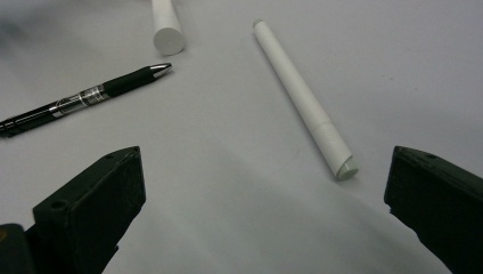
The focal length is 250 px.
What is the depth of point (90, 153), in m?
0.166
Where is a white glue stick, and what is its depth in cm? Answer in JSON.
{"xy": [337, 154], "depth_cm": 12.2}
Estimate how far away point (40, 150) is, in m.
0.176
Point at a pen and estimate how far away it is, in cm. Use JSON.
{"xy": [24, 122], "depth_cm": 18.5}
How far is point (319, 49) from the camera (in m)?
0.185
